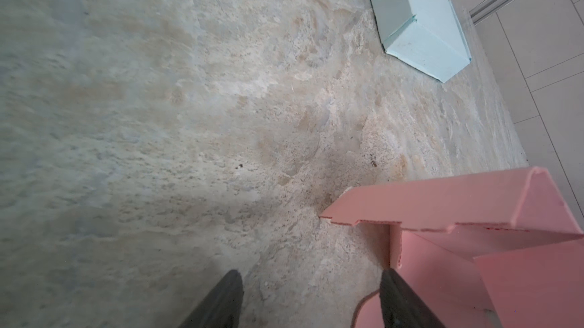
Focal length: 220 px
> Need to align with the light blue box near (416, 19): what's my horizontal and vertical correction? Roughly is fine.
11 cm right, 10 cm up
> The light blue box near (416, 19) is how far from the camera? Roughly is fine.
23 cm
